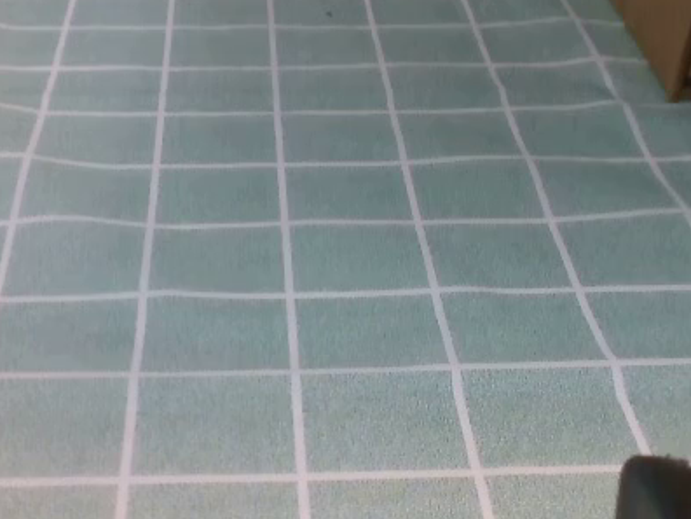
**What distance separates the spot at pixel (236, 315) from the camera, in inches? Roughly is fine. Tell me briefly.**
13 in from the camera.

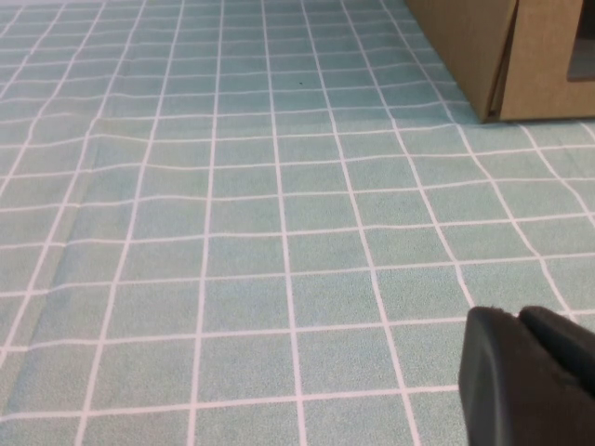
**What distance separates the spot at pixel (310, 99) from the camera, in inches? Roughly is fine. Tell me briefly.**
19 in from the camera.

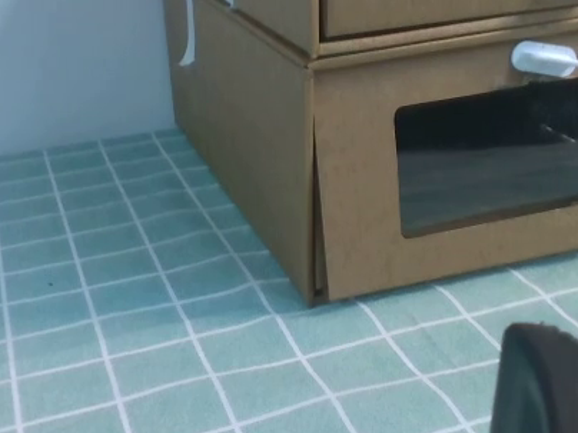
**What distance separates the spot at pixel (395, 339) from the camera, in inches? Roughly is fine. Tell me briefly.**
18 in from the camera.

